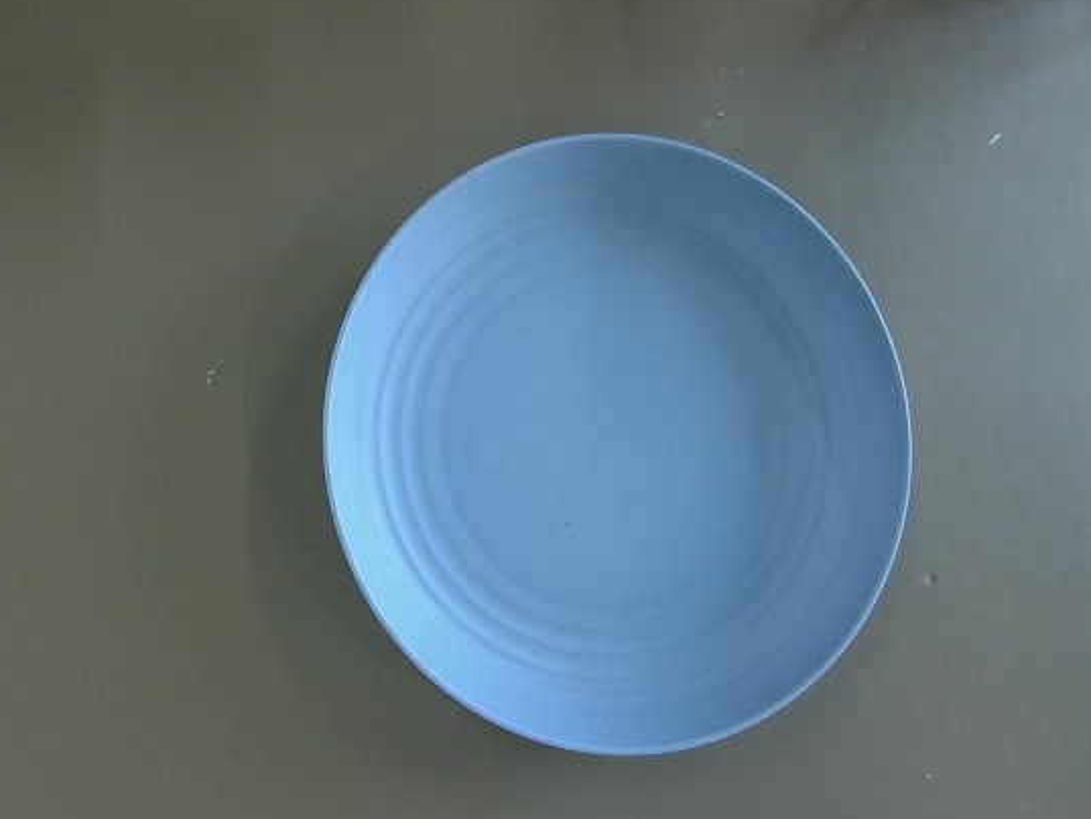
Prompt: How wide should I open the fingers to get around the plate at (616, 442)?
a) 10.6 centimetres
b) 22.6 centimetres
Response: b)

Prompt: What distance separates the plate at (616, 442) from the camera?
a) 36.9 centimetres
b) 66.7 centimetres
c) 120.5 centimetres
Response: a)

